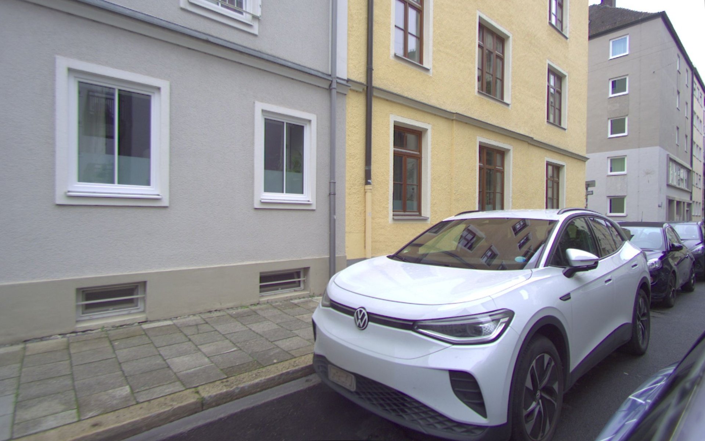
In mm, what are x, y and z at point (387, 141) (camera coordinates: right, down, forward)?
(812, -1486, 7537)

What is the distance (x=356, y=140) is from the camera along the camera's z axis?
23.1 ft

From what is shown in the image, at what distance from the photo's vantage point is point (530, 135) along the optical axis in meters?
11.4

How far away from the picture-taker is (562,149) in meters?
13.4

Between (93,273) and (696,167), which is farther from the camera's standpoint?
(696,167)

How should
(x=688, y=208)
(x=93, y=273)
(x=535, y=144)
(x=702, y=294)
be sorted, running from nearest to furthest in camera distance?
1. (x=93, y=273)
2. (x=702, y=294)
3. (x=535, y=144)
4. (x=688, y=208)

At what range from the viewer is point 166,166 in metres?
4.81

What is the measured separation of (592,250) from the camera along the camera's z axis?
9.57 feet

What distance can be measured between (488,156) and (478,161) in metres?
1.94

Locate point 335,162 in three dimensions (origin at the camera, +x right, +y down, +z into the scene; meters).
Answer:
(-0.21, -0.92, 6.45)

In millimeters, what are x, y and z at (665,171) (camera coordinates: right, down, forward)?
(21705, -2932, 24862)

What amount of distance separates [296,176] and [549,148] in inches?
403

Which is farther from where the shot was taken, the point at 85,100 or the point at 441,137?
the point at 441,137

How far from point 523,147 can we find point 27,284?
465 inches

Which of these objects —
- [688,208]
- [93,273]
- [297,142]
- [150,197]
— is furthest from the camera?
[688,208]

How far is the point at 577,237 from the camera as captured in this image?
3.61m

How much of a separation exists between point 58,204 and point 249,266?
2.44m

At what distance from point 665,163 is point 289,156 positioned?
28.9 metres

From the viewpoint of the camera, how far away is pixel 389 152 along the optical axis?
24.7 feet

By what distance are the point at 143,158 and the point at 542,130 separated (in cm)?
1216

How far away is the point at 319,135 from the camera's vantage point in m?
6.43

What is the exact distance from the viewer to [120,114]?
178 inches

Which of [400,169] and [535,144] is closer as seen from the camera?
[400,169]
